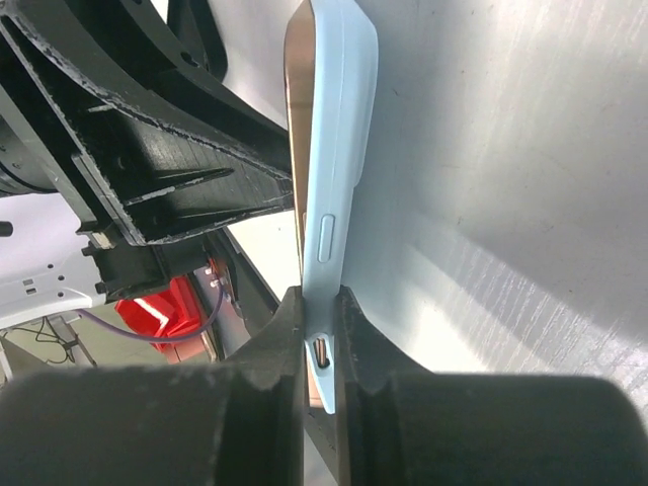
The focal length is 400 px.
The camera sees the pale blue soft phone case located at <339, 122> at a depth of 10.3cm.
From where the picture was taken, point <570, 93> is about 8.7cm away.
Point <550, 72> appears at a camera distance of 8.9cm.
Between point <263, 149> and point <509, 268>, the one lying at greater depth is point <263, 149>.
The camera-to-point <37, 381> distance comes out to 3.4cm.
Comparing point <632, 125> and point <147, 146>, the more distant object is point <147, 146>.
